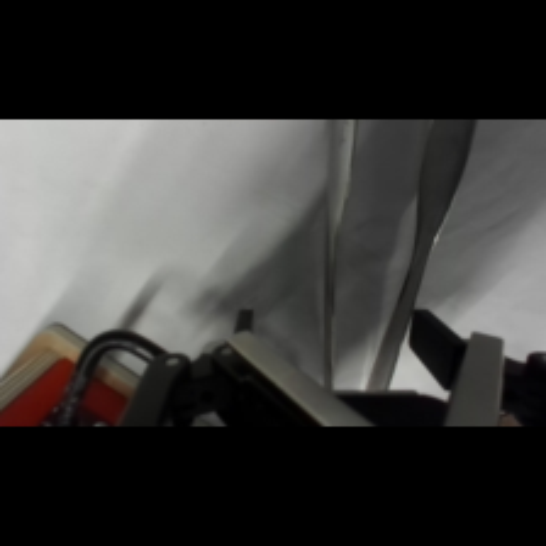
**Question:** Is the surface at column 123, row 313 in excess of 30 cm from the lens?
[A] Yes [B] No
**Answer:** B

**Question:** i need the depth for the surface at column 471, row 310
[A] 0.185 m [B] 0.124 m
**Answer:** A

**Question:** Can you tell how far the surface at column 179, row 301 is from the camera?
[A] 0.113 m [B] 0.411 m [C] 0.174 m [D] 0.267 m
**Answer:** C

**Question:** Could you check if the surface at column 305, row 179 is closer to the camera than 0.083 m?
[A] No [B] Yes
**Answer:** A

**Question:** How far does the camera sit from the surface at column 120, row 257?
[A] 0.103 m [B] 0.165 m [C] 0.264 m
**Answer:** B

